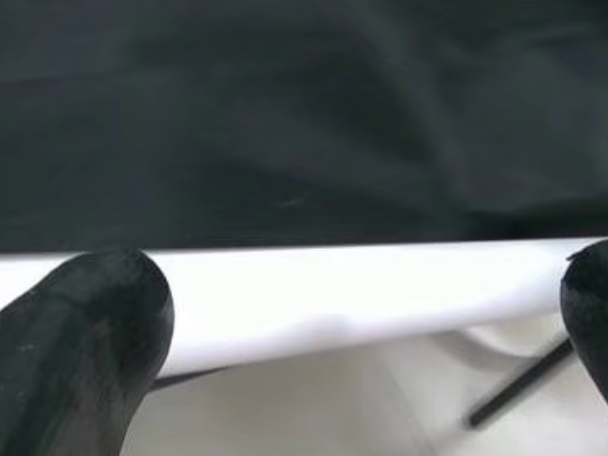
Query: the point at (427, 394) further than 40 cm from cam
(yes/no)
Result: yes
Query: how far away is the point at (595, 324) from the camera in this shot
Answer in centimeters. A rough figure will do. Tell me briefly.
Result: 9 cm from the camera.
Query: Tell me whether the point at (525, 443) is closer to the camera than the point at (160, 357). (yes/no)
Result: no
